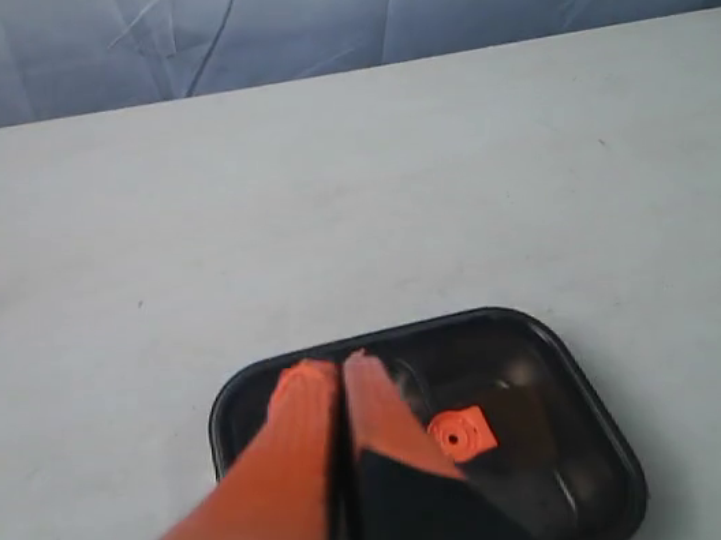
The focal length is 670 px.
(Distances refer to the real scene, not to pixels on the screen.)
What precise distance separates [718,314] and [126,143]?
51.3 cm

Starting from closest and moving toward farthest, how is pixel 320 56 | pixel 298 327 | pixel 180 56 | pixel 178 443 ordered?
pixel 178 443 < pixel 298 327 < pixel 180 56 < pixel 320 56

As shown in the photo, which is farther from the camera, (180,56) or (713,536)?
(180,56)

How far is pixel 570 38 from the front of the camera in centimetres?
78.1

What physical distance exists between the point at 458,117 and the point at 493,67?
10.3 centimetres

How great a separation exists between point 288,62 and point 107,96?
20.1 cm

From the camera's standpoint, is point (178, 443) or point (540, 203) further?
point (540, 203)

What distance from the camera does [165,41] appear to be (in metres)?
0.675

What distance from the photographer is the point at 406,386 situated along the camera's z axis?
424 mm

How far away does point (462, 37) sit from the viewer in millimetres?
817

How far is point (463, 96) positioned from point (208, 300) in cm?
35.5

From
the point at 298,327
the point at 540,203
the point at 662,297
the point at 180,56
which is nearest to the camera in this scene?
the point at 298,327

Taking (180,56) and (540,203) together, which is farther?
(180,56)

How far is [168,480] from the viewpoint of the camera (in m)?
0.417

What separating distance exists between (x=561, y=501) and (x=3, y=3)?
60.1cm

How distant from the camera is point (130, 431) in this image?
17.02 inches

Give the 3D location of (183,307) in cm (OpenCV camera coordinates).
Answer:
(-13.1, 2.8, 49.4)

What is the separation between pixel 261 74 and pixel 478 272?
1.200 feet

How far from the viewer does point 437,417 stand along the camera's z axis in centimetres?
39.3

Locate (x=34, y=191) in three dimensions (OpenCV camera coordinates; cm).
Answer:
(-26.9, -6.5, 54.6)

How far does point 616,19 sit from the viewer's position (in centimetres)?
89.1

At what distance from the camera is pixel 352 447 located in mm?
93

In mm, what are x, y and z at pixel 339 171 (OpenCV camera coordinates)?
(-19, -89, 601)
